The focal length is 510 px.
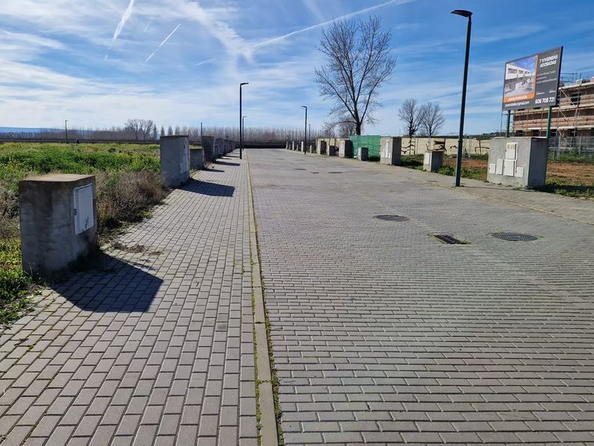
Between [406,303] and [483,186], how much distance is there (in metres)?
15.7

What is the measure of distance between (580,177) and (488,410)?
84.8 ft

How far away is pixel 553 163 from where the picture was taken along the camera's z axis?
39.8m

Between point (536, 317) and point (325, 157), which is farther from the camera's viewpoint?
point (325, 157)

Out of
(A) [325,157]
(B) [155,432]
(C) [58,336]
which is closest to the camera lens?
(B) [155,432]

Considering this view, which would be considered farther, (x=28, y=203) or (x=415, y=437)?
(x=28, y=203)

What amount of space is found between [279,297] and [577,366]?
318 cm

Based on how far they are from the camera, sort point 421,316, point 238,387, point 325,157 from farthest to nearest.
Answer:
point 325,157, point 421,316, point 238,387

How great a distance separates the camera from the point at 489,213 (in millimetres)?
13777

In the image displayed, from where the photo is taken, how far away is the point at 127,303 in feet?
18.8

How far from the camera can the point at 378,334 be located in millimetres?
5103

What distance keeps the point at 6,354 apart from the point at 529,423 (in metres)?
4.13

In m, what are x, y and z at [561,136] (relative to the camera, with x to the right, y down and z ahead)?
(29.99, -9.77, 58.45)

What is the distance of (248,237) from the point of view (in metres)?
9.82

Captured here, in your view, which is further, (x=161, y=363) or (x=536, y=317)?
(x=536, y=317)

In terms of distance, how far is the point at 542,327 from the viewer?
18.0 feet

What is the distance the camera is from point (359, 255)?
28.1ft

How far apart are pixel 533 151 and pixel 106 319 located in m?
17.9

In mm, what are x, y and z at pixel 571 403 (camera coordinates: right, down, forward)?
(2045, 1347, 3844)

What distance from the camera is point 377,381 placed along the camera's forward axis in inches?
161

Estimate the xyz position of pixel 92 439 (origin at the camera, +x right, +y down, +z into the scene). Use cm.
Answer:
(-127, 135, 319)

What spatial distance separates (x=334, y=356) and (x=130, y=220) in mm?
7535

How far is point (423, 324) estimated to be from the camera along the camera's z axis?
5.43m
